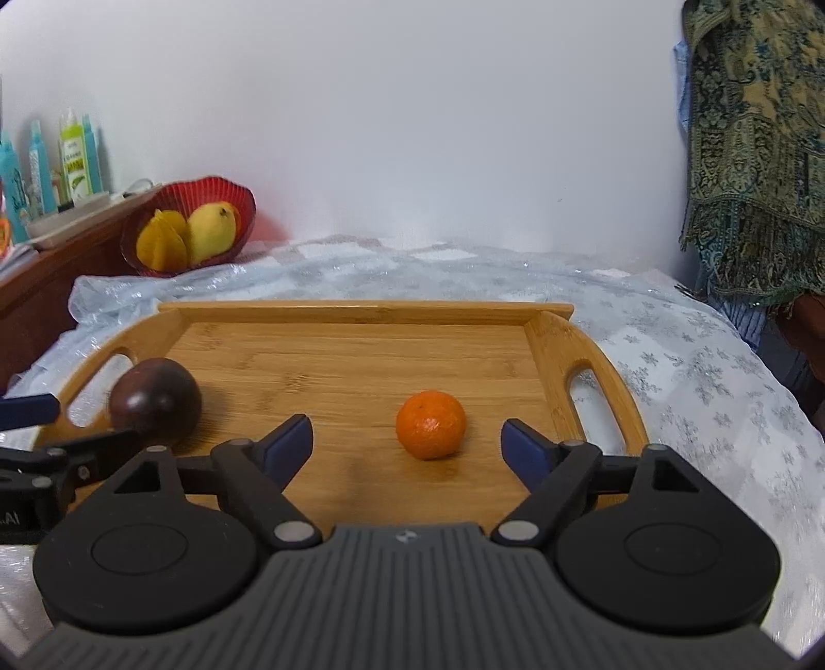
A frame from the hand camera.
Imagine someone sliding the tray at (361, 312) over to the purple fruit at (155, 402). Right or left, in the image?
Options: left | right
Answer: left
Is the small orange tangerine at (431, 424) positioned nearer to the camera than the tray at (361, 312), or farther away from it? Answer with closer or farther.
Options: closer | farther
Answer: closer
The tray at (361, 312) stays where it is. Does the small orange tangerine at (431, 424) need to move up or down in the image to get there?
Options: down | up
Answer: up
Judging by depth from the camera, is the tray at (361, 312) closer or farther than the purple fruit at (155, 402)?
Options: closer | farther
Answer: farther
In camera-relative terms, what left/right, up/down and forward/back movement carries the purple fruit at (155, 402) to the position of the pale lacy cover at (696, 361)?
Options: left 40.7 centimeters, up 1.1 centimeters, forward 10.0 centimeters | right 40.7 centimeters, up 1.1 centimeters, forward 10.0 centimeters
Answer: right 40.7 centimeters, up 1.1 centimeters, forward 10.0 centimeters
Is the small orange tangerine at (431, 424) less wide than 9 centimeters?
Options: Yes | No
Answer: Yes
